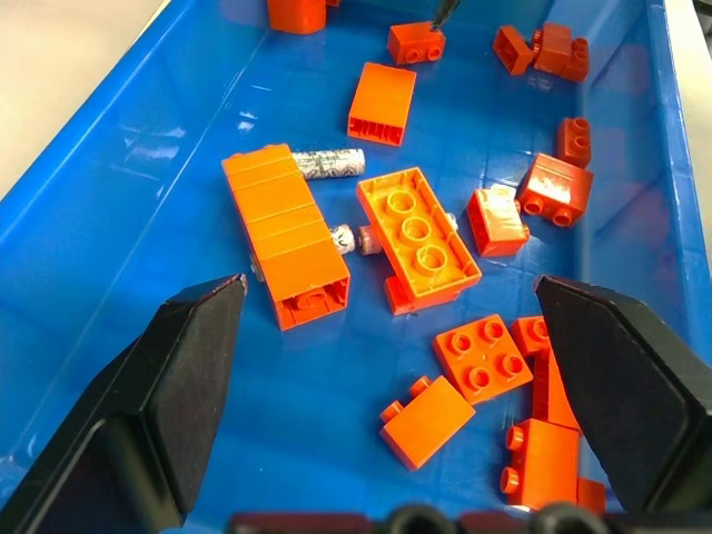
Q: Calculate the distance from the dark printed wrap at pixel (327, 164) to the long orange plastic block at pixel (285, 231). Use cm.
A: approx. 5.3 centimeters
Q: From the camera's point of view, is the long orange plastic block at pixel (285, 231) more than 27 centimeters away?
A: no
Q: Estimate depth: the dark printed wrap at pixel (327, 164). Use cm.
A: approx. 20.1 centimeters
Q: the camera and the studded orange brick at pixel (418, 235) more than 40 centimeters apart?
A: no
Q: Distance of the surface at (317, 238) from the lens? Use cm.
A: approx. 16.3 centimeters
Q: Can you measure the studded orange brick at pixel (418, 235) to the surface at (481, 421)? Use cm.
A: approx. 7.3 centimeters
Q: For this image, determine the depth of the surface at (217, 132). Use cm.
A: approx. 22.1 centimeters
Q: Looking at this photo, is the surface at (671, 108) or the surface at (511, 186) farther from where the picture was taken?
A: the surface at (511, 186)
